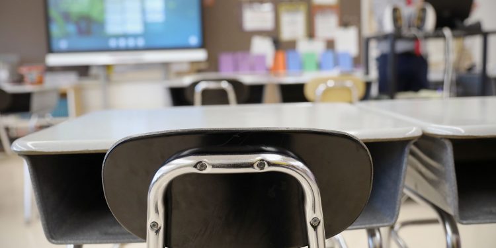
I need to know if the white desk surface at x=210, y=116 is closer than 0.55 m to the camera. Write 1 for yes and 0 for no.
0
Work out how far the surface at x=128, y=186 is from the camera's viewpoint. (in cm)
89.0
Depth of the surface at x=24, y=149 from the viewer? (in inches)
37.0
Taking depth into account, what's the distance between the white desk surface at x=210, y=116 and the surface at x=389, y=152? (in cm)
28.5
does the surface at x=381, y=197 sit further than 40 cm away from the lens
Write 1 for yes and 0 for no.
1
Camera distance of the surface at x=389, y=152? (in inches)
39.7
